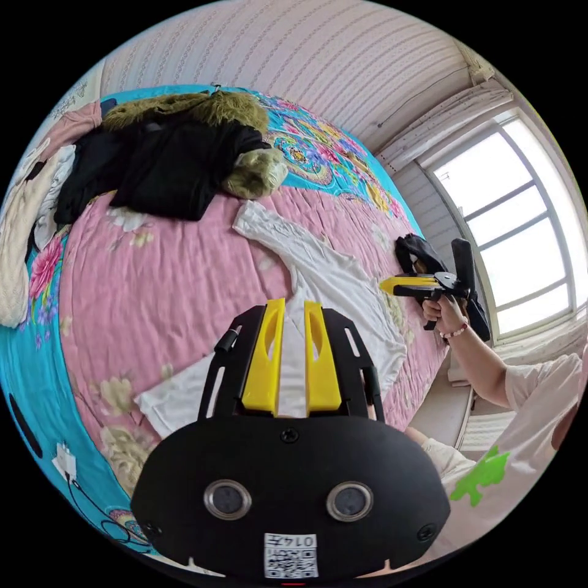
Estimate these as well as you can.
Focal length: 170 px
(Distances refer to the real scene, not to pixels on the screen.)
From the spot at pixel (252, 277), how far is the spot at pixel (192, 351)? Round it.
They're about 6 inches apart.
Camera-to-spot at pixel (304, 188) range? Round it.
It's roughly 18 inches from the lens.
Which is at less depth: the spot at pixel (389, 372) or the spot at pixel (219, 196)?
Pretty sure it's the spot at pixel (219, 196).
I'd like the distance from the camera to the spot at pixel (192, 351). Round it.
Maybe 9 inches.
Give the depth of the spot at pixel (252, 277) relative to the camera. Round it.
Looks like 12 inches.
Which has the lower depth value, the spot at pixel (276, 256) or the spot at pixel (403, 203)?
The spot at pixel (276, 256), it seems.
